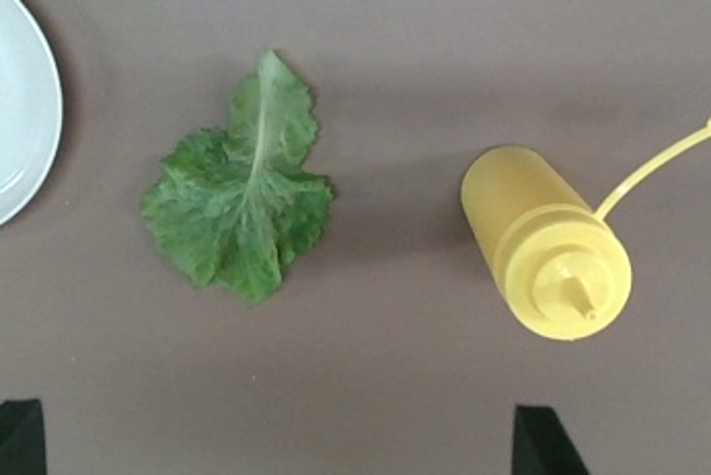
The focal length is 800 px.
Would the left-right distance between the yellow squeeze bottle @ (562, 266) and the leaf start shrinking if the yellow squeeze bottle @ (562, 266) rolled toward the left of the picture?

yes

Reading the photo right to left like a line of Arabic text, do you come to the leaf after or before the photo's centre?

after

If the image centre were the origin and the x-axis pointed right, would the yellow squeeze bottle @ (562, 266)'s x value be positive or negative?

positive

